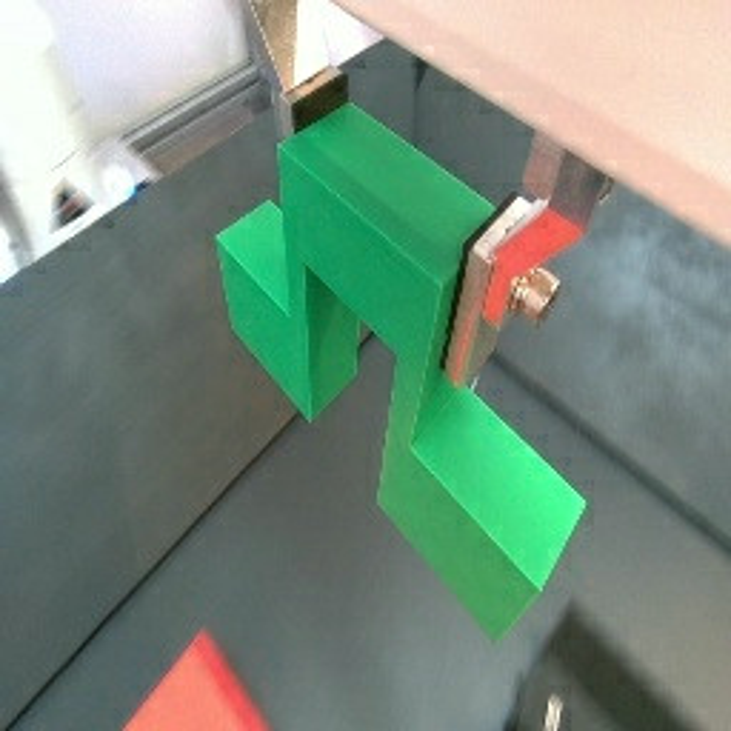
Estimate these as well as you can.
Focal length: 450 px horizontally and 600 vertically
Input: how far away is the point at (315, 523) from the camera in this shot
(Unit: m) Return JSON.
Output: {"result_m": 0.411}
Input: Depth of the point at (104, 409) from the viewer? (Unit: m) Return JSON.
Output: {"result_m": 0.365}
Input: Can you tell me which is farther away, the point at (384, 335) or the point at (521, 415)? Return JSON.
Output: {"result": "point at (521, 415)"}
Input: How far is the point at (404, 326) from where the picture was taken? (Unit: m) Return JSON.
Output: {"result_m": 0.127}
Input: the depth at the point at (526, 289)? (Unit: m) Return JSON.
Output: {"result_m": 0.107}
